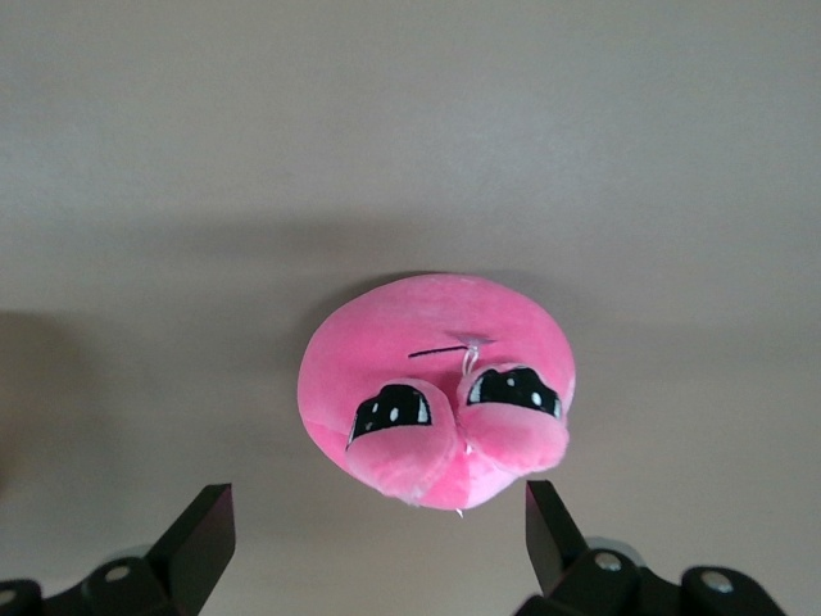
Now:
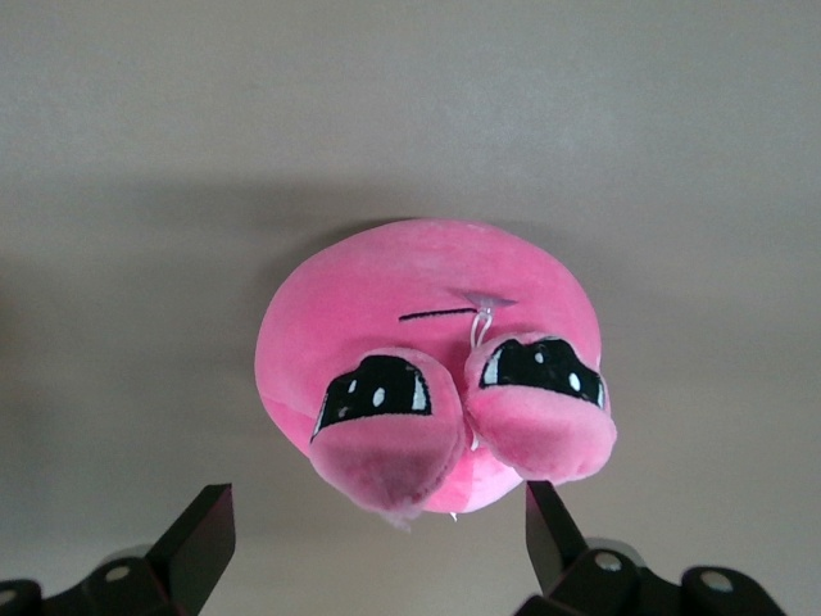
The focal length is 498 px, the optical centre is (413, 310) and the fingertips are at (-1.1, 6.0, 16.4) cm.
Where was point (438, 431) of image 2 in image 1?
[436, 437]
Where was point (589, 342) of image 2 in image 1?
[560, 368]
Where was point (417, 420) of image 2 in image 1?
[421, 429]
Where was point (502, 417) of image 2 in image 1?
[482, 426]
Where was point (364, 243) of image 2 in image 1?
[380, 297]
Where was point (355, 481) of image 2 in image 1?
[379, 475]
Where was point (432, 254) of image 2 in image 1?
[433, 305]
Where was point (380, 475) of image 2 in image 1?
[396, 470]
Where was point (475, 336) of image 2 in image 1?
[465, 368]
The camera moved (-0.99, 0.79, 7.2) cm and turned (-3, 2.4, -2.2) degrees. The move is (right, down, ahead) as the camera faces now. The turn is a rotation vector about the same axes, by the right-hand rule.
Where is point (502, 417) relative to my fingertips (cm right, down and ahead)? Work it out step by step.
In image 1: (482, 426)
Lens distortion: small
With the camera's turn undone = (482, 426) rotated by (3, -2.4, 2.2) degrees = (456, 400)
Disparity in x = 456 - 502 = -46 px
Pixels from centre = 456 - 413 = 43 px
Depth = (focal length * move right - pixels from centre * move ahead) / disparity = (498 * (-0.99) - 43 * 7.2) / (-46) = (-493.02 - 309.6) / (-46) = -802.62 / (-46) = 17.4 cm
Right of the camera = (x - centre x) * depth / focal length = (502 - 413) * 17.4 / 498 = 3.1 cm
Down from the camera = (y - centre y) * depth / focal length = (417 - 310) * 17.4 / 498 = 3.7 cm
From the fingertips = (right, down, depth) - fingertips = (3.1, 3.7, 17.4) - (-1.1, 6.0, 16.4) = (4.2, -2.3, 1.0) cm
Would the fingertips close on that exact spot? no
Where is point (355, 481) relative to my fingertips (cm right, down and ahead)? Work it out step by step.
In image 1: (379, 475)
Lens distortion: small
With the camera's turn undone = (379, 475) rotated by (3, -2.4, 2.2) degrees = (353, 445)
Disparity in y = 445 - 481 = -36 px
Pixels from centre = 445 - 310 = 135 px
Depth = (focal length * move down - pixels from centre * move ahead) / disparity = (498 * 0.79 - 135 * 7.2) / (-36) = (393.42 - 972) / (-36) = -578.58 / (-36) = 16.1 cm
Right of the camera = (x - centre x) * depth / focal length = (355 - 413) * 16.1 / 498 = -1.9 cm
Down from the camera = (y - centre y) * depth / focal length = (481 - 310) * 16.1 / 498 = 5.5 cm
From the fingertips = (right, down, depth) - fingertips = (-1.9, 5.5, 16.1) - (-1.1, 6.0, 16.4) = (-0.8, -0.5, -0.3) cm
Would the fingertips close on that exact spot? yes
